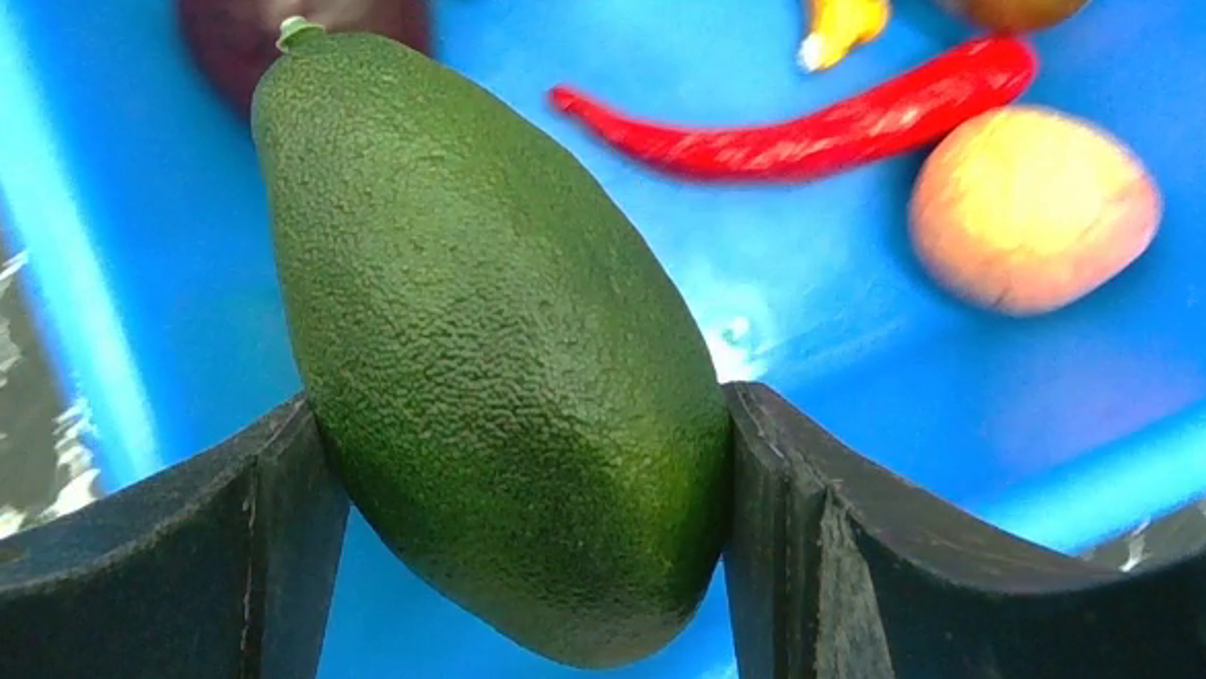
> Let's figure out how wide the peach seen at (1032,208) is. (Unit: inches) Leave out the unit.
2.5
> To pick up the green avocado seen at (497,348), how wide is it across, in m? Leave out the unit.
0.051
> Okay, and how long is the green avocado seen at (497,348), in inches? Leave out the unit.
3.9
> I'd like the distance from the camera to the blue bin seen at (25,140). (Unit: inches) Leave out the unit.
6.9
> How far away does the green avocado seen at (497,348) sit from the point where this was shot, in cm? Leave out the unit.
11.0
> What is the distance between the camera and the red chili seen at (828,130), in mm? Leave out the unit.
288
